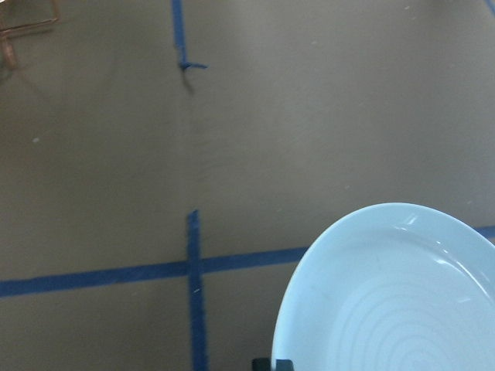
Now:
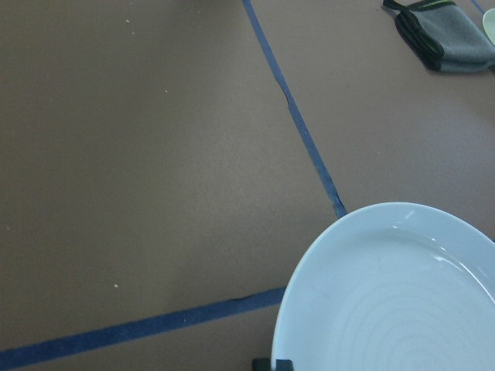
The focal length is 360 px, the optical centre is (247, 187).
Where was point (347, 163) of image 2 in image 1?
out of view
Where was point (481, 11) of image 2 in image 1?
out of view
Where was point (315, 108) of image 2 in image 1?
out of view
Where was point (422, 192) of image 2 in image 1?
out of view
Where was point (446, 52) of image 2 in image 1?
out of view
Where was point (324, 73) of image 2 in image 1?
out of view
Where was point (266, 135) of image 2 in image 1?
out of view
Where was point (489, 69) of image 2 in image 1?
out of view
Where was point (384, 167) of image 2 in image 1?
out of view
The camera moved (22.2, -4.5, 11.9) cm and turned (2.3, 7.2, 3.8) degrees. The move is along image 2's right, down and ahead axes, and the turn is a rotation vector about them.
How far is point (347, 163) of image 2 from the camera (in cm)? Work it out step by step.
Same point in image 1: out of view, so can't triangulate
Depth by eye: about 30.9 cm
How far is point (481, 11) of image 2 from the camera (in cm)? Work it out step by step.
Same point in image 1: out of view, so can't triangulate
Depth by eye: about 54.6 cm
